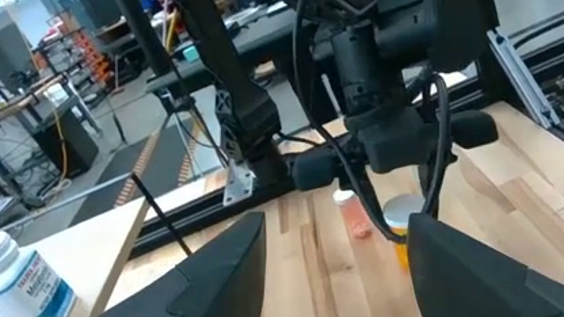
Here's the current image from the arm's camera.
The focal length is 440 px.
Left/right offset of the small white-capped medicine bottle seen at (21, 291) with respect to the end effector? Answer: 22.0 cm to the left
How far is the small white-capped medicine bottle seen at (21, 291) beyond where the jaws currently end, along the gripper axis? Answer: 17.6 cm
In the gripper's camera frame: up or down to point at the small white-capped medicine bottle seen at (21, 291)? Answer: Down
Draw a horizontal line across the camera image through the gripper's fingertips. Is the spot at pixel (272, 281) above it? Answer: No
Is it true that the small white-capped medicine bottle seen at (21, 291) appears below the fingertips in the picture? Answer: Yes
